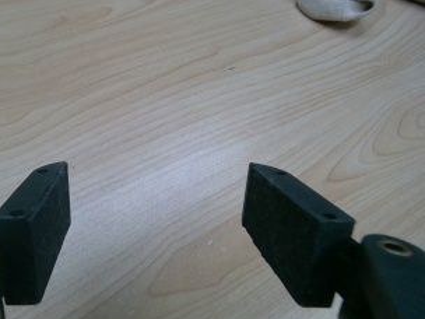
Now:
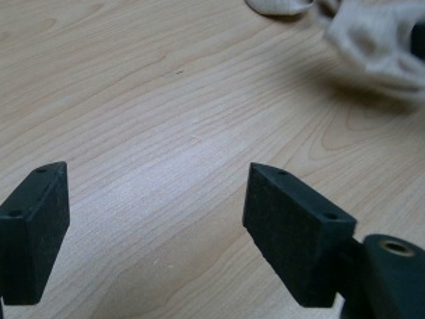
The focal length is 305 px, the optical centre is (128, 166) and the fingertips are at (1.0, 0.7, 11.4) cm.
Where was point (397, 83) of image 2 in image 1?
out of view
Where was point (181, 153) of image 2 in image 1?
[233, 144]
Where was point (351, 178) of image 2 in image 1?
[403, 184]
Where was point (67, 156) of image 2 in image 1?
[124, 136]
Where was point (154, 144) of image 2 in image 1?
[207, 134]
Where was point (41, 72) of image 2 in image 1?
[98, 56]
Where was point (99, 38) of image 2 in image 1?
[154, 29]
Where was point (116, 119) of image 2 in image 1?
[171, 107]
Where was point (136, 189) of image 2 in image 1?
[190, 174]
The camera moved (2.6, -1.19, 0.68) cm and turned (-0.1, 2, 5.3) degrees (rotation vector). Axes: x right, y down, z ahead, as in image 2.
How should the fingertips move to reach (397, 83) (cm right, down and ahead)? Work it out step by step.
Match in image 1: out of view, so can't triangulate
Depth ≈ 19.8 cm
Right of the camera ≈ 17.7 cm
Down from the camera ≈ -5.5 cm
Offset = (right, down, depth) - fingertips = (17.7, -5.5, 19.8) - (1.0, 0.7, 11.4) = (16.7, -6.2, 8.4) cm
Is that point where the fingertips would close? no
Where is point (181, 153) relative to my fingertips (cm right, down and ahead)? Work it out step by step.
Match in image 1: (233, 144)
Lens distortion: small
Without the rotation = (233, 144) rotated by (0.1, -2, -5.3) degrees = (219, 135)
Parallax in x = 219 - 181 = 38 px
Pixels from centre = 219 - 128 = 91 px
Depth = (focal length · move right - pixels from centre · move ahead) / parallax = (305 · 2.6 - 91 · 0.68) / 38 = (793 - 61.88) / 38 = 731.12 / 38 = 19.2 cm
Right of the camera = (x - centre x) · depth / focal length = (181 - 128) · 19.2 / 305 = 3.3 cm
Down from the camera = (y - centre y) · depth / focal length = (153 - 166) · 19.2 / 305 = -0.8 cm
Offset = (right, down, depth) - fingertips = (3.3, -0.8, 19.2) - (1.0, 0.7, 11.4) = (2.3, -1.5, 7.8) cm
Is that point where the fingertips would close? no
